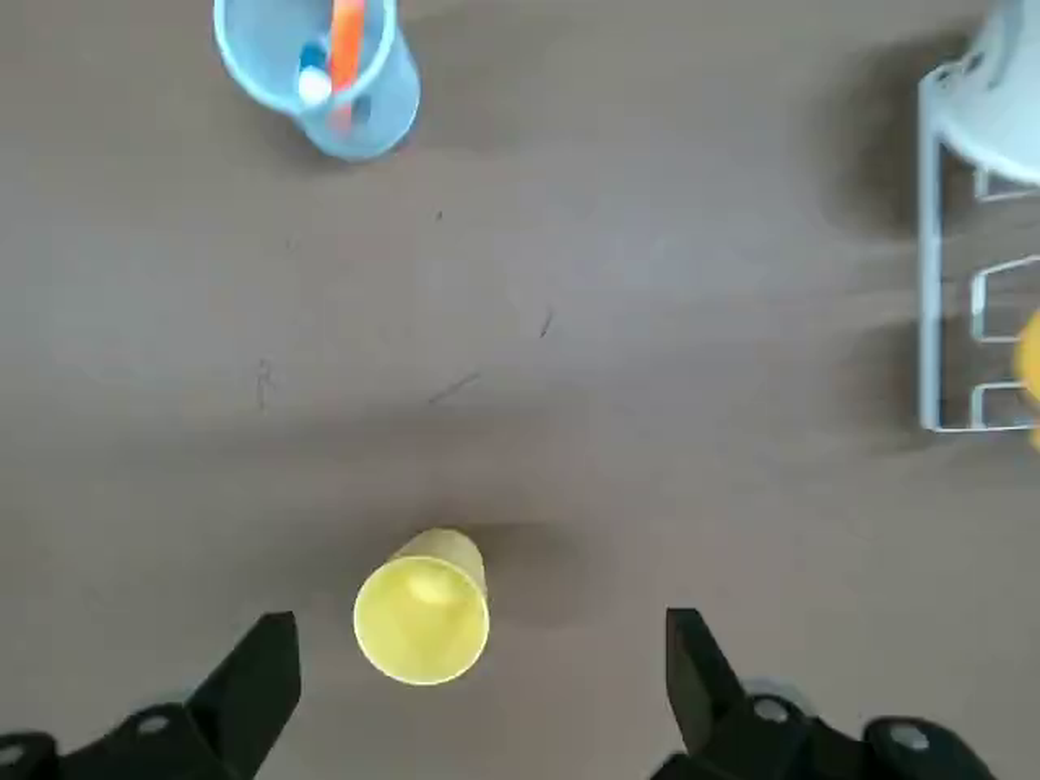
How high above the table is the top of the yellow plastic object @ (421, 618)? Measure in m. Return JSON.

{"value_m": 0.080}

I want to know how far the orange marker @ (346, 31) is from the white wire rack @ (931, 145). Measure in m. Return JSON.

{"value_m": 0.353}

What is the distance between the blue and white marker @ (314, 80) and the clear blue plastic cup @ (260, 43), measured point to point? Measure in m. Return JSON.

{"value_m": 0.075}

